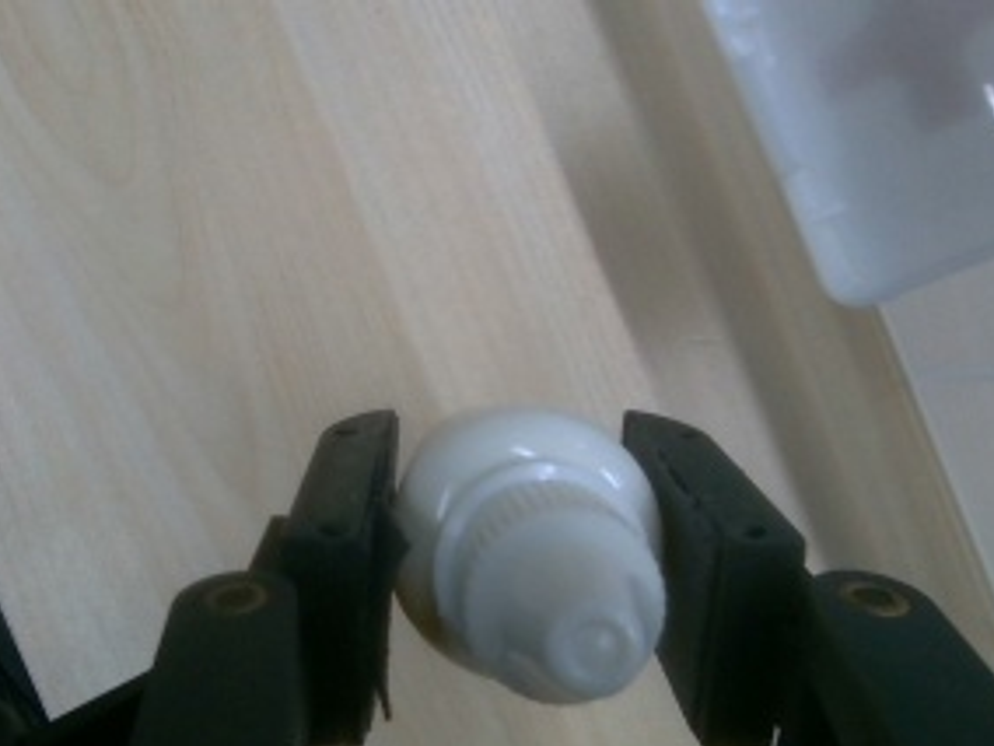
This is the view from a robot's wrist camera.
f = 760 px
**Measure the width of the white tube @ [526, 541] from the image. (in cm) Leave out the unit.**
2.7

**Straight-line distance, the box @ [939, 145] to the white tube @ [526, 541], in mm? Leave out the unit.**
90

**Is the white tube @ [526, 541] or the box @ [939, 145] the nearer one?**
white tube

